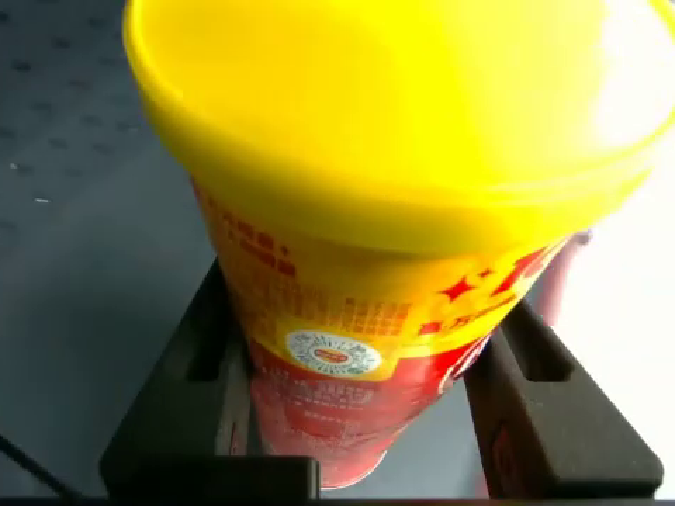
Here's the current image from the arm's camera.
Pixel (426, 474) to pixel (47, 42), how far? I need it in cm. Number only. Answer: 29.9
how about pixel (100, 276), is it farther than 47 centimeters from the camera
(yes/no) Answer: no
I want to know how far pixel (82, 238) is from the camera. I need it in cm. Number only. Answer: 27.6
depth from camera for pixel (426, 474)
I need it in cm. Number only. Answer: 22.8
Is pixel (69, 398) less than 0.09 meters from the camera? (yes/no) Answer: no
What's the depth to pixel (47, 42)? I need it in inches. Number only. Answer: 9.4
